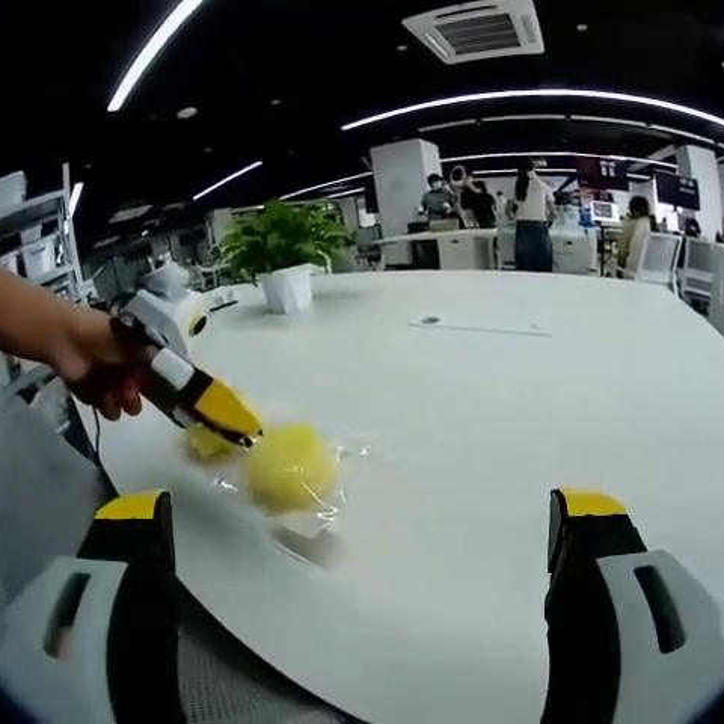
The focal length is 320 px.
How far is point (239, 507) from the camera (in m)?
0.250
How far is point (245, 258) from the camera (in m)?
0.825
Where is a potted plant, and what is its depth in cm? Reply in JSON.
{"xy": [273, 248], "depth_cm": 79.3}
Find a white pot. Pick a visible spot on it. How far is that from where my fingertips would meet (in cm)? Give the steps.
Where the fingertips would meet: pixel (388, 487), depth ≈ 12.8 cm
White pot: pixel (287, 287), depth ≈ 85.7 cm
Ahead = object depth - fingertip depth = 85.7 - 12.8 = 72.9 cm
Right of the fingertips ≈ -21.9 cm
Down from the fingertips ≈ -25.2 cm
Straight-line distance = √(ahead² + right² + down²) = √(72.9² + (-21.9)² + (-25.2)²) = 80.2 cm
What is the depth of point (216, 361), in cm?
62.7
